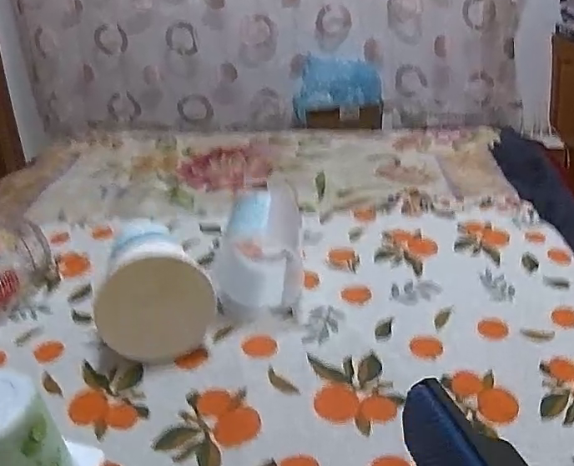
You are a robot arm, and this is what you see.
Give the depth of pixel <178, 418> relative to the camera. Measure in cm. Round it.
approximately 26 cm
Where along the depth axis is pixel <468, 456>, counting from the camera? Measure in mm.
approximately 84 mm
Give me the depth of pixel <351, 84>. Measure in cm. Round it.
approximately 203 cm
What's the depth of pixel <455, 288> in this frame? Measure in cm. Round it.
approximately 34 cm
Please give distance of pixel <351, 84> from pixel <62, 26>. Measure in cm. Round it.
approximately 130 cm
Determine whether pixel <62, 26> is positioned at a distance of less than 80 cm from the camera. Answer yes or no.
no
